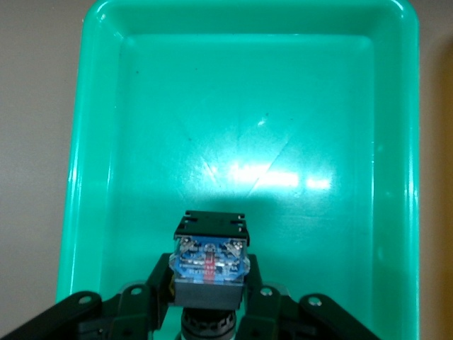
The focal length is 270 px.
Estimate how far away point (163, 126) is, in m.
0.23
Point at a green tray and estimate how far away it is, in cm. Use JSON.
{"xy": [267, 110], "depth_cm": 22.2}
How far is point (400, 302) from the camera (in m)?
0.19
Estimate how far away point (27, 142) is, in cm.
23.5
